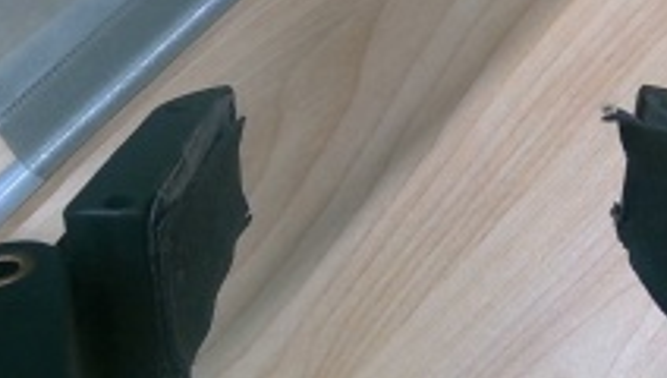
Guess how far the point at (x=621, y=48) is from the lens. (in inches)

9.0

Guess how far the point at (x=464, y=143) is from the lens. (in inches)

8.9

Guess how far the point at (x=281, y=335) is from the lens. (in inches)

8.6

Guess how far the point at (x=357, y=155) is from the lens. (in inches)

9.0

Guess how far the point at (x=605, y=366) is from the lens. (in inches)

8.2

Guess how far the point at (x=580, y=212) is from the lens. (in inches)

8.6

